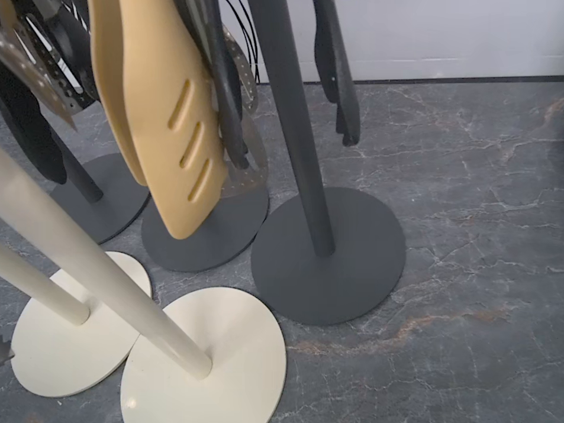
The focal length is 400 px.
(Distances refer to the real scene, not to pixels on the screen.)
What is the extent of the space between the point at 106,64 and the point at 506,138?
1.223ft

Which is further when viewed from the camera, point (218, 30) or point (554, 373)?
point (554, 373)

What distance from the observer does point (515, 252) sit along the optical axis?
321mm

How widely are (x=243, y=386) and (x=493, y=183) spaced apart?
28.1 cm

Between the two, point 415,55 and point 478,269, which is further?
point 415,55

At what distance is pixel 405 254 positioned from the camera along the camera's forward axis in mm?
339

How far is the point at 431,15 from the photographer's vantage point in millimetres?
464

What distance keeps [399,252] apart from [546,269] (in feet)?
0.368

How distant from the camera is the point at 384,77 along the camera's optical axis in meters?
0.528

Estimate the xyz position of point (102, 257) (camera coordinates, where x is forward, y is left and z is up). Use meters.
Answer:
(0.201, 0.091, -0.022)

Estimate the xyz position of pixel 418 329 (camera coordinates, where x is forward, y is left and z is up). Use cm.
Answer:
(29.9, -10.6, -8.6)

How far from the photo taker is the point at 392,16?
0.478 m

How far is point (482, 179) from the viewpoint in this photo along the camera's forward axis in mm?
375

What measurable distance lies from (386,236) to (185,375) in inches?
8.07

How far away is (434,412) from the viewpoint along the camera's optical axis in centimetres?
26.1

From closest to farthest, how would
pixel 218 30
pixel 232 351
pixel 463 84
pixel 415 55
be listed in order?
pixel 218 30 < pixel 232 351 < pixel 463 84 < pixel 415 55

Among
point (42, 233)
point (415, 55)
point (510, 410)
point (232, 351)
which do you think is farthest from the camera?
point (415, 55)

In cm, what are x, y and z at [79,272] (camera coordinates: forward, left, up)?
(19.6, 10.0, -2.9)

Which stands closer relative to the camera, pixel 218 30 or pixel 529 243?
pixel 218 30

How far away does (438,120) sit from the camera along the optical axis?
434 millimetres

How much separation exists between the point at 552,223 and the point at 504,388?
14.6 cm

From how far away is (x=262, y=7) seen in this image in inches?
8.08

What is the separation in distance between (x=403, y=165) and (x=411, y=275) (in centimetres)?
12.1
